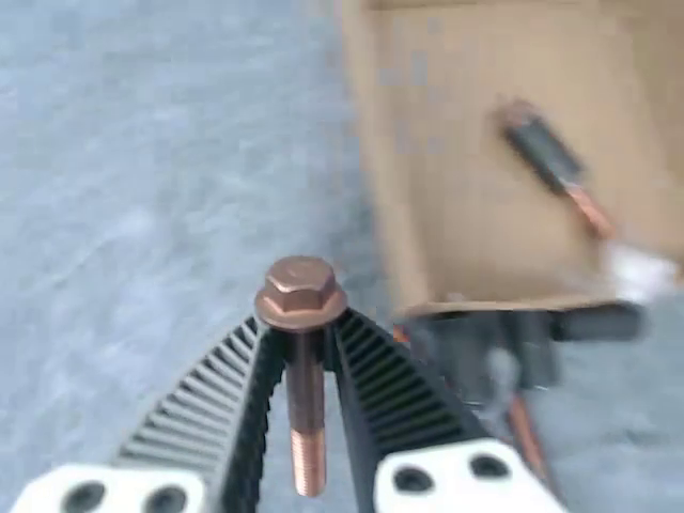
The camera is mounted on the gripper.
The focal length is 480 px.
1. Compared with the surface at (285, 446), is the copper bolt at (301, 294) closer to the camera? (Y/N)
Y
2. The surface at (595, 162) — depth? Roughly is fine.
approximately 10 inches
3. Need to know the nearer one: the surface at (347, 278) or the surface at (246, 401).
the surface at (246, 401)
4. distance camera the surface at (448, 267)
Roughly is fine.
approximately 9 inches
5. What is the depth value of the surface at (565, 145)? Roughly is fine.
approximately 9 inches
6. What's the z-distance of the surface at (137, 213) from the camera? Roughly is fine.
approximately 9 inches
7. Could you work out the distance between the surface at (565, 145) and the copper bolt at (301, 294)? Roughly is fine.
approximately 7 inches
